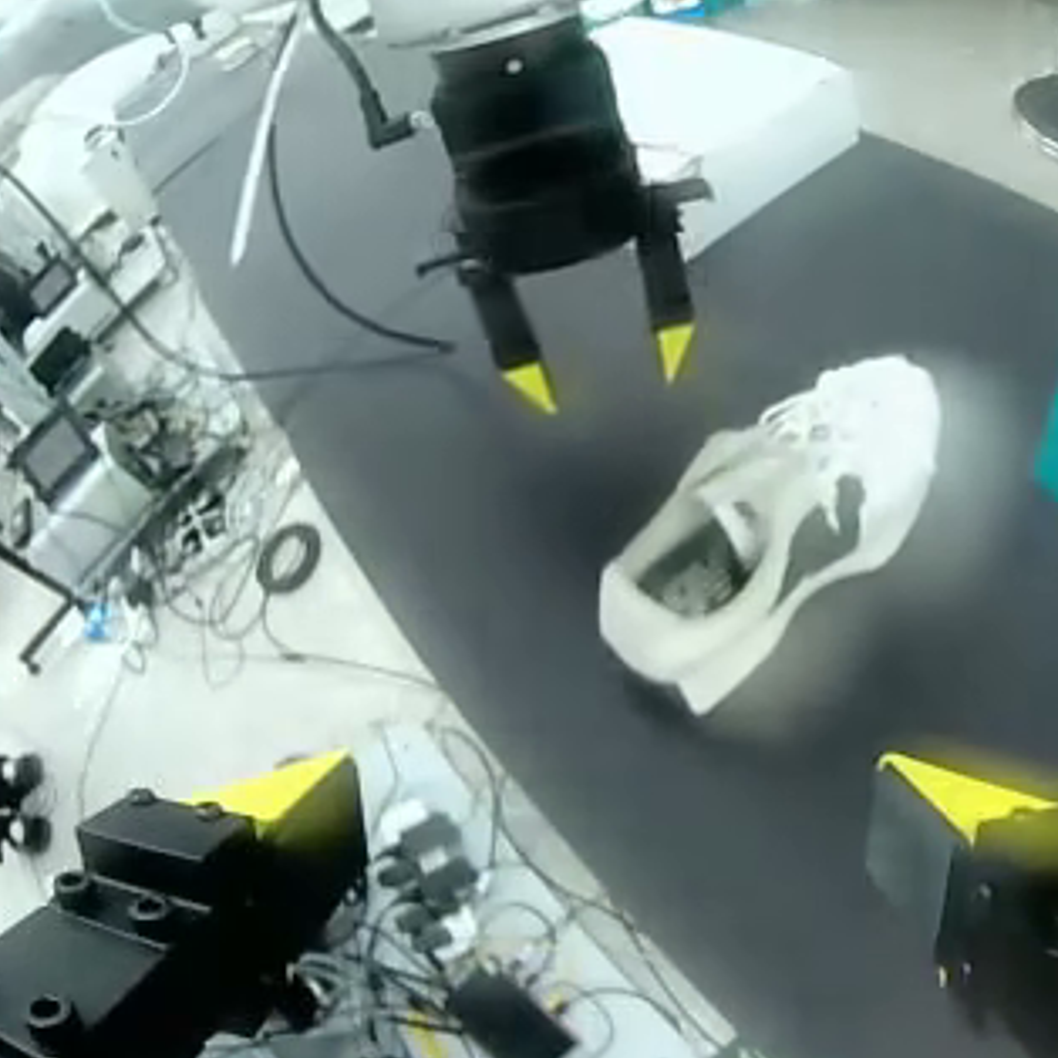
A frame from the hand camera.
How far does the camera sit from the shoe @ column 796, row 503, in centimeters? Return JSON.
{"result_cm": 40.8}
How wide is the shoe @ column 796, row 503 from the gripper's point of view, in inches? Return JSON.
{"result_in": 4.6}
